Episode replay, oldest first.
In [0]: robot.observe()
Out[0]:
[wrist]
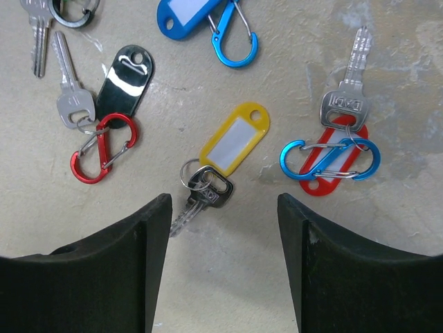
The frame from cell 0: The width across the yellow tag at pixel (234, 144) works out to 2 cm.
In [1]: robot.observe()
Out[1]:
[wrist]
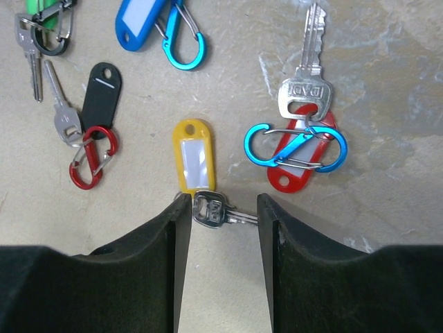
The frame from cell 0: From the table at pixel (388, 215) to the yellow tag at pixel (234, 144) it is 10 cm.
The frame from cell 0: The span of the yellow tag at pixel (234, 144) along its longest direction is 4 cm.
